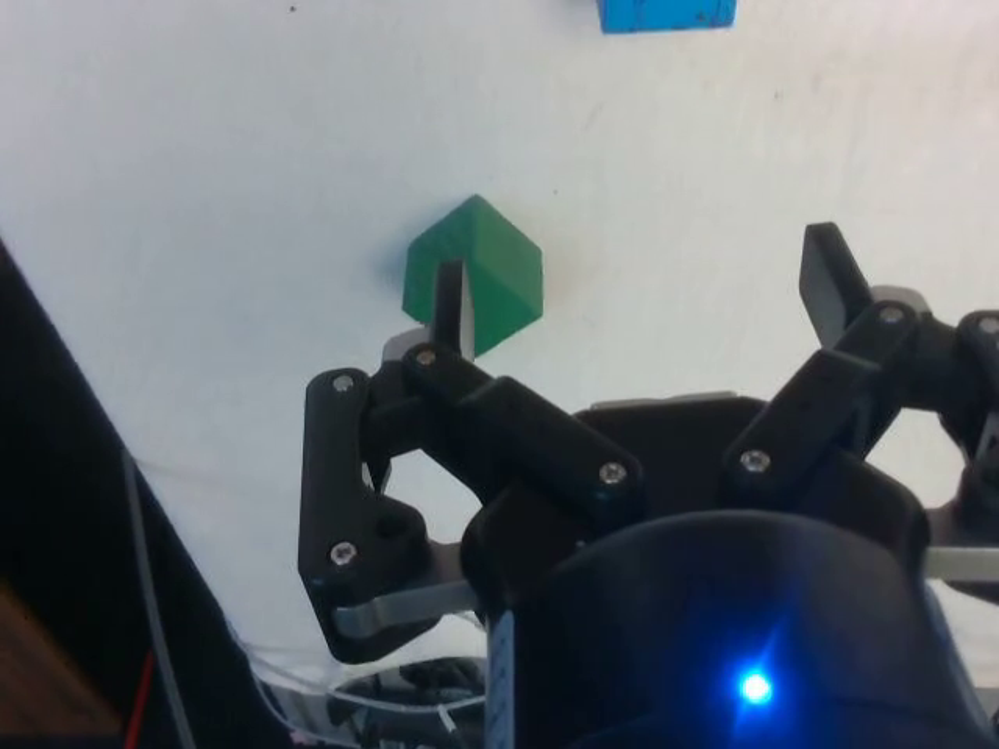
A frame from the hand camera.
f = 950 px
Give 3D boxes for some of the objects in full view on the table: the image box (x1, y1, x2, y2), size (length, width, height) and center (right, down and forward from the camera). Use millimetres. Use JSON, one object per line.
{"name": "green block", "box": [403, 195, 543, 356], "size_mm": [55, 48, 52], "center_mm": [-13, -53, 473]}

